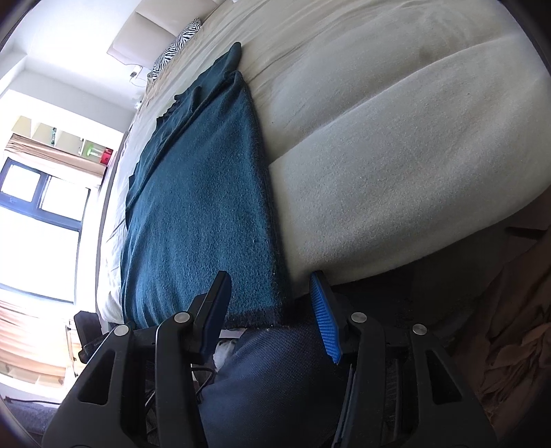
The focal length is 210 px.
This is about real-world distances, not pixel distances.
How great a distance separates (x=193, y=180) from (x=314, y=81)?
0.205m

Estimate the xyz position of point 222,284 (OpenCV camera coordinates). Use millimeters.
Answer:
(-25, 32, 108)

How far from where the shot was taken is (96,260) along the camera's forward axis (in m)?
1.351

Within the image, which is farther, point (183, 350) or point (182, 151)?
point (182, 151)

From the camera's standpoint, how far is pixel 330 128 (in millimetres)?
166

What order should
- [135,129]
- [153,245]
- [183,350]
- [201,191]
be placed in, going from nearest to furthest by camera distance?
[183,350], [201,191], [153,245], [135,129]

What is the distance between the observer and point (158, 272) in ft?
0.997

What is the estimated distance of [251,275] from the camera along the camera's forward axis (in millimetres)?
164

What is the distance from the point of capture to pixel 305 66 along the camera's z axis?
0.205 metres

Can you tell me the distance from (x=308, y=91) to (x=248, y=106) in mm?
82

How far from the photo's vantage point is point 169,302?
26.9 cm

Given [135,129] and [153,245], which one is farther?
[135,129]

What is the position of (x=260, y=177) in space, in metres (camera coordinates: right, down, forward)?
(-0.010, -0.042, 0.193)

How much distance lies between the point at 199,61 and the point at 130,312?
0.744 metres

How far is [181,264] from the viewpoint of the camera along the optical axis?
25.9 cm

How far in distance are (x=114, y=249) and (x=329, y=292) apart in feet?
2.432

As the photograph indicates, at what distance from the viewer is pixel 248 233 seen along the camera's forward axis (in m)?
0.181
